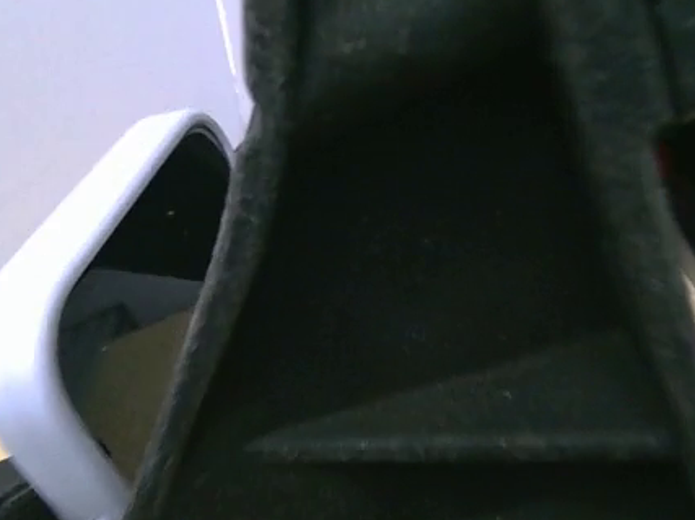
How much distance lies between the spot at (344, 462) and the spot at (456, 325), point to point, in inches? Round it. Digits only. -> 1
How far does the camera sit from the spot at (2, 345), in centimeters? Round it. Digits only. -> 9
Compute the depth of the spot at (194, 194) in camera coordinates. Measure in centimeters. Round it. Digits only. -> 12
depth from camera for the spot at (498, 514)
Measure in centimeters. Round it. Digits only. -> 8
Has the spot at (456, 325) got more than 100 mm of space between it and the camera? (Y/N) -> N
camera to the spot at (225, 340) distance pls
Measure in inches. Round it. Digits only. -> 3
